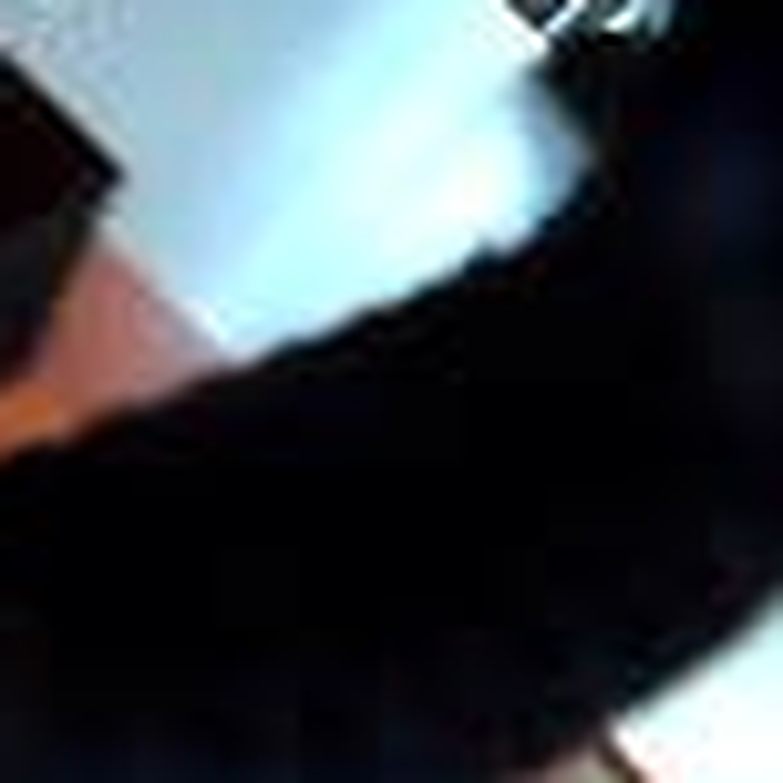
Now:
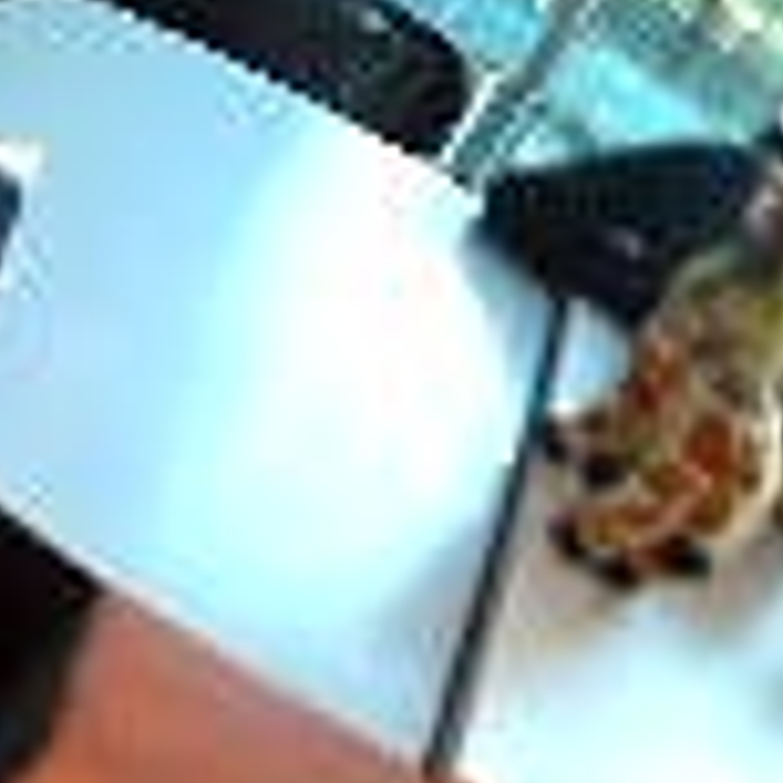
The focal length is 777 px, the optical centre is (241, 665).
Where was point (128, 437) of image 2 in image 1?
[165, 139]
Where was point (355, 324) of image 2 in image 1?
[404, 111]
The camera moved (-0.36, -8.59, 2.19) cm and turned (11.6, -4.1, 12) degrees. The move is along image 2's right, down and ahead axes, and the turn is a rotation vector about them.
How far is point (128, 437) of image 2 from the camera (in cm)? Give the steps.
In image 1: (165, 139)
Lens distortion: too large to triangulate
Estimated depth ≈ 48.4 cm
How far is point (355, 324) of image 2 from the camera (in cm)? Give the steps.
In image 1: (404, 111)
Lens distortion: too large to triangulate
Estimated depth ≈ 63.2 cm
